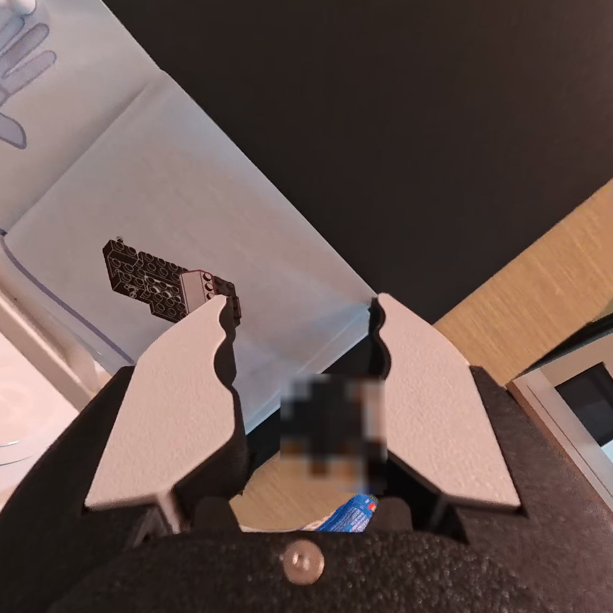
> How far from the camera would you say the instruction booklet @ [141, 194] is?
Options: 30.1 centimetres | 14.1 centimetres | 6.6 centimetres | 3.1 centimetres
14.1 centimetres
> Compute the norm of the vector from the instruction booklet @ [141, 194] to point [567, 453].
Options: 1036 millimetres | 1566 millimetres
1566 millimetres
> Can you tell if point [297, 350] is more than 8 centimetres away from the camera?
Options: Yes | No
Yes
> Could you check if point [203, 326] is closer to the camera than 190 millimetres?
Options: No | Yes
Yes
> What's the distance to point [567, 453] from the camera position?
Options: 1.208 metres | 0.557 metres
1.208 metres
